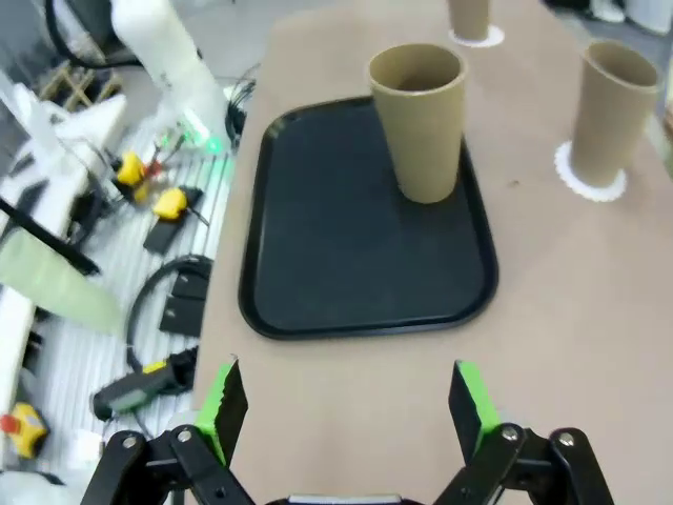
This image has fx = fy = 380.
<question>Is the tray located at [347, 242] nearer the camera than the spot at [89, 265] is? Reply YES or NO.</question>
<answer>YES</answer>
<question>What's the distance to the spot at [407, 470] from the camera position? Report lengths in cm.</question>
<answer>28.9cm</answer>
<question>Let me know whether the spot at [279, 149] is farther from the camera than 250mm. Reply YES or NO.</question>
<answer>YES</answer>
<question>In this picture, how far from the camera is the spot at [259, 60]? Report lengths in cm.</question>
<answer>226.7cm</answer>
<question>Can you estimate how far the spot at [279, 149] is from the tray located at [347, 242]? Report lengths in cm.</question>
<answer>18.7cm</answer>
